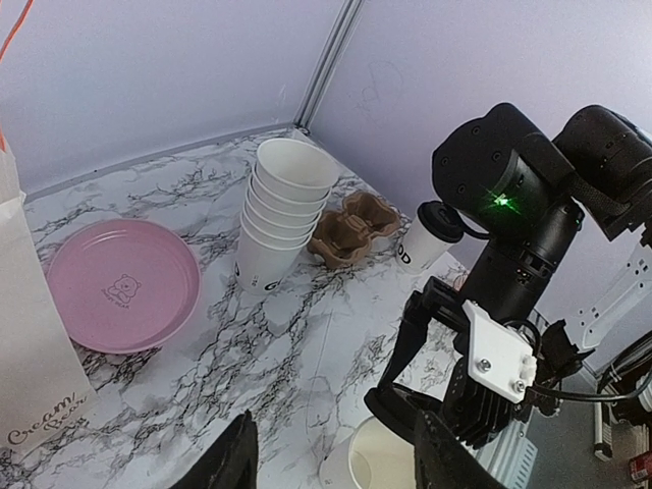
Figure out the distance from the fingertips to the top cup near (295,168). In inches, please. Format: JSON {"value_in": 12.3}
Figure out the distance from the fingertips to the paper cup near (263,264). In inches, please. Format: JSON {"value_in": 12.4}
